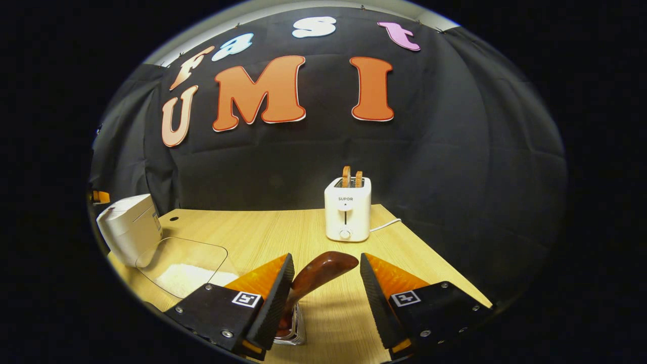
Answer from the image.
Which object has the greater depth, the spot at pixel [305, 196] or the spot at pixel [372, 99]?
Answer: the spot at pixel [305, 196]
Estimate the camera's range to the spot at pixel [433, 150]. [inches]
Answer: about 19.9 inches
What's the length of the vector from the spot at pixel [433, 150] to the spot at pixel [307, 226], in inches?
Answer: about 22.4 inches
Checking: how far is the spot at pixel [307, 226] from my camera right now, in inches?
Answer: about 21.8 inches
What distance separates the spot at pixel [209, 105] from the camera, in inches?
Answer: about 18.3 inches
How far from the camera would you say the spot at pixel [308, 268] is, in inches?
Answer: about 4.5 inches
